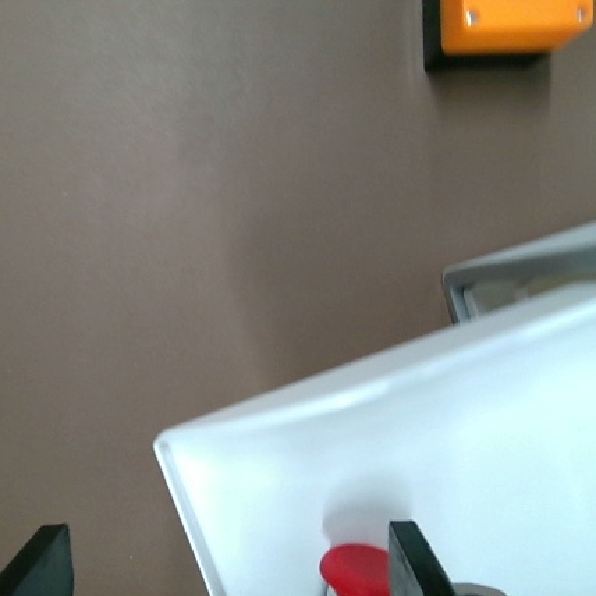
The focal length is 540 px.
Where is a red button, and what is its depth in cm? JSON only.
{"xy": [353, 570], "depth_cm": 21.4}
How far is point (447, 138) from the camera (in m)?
0.372
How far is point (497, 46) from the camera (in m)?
0.328
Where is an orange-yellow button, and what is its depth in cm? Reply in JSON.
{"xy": [476, 27], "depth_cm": 30.4}
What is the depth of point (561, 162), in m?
0.379
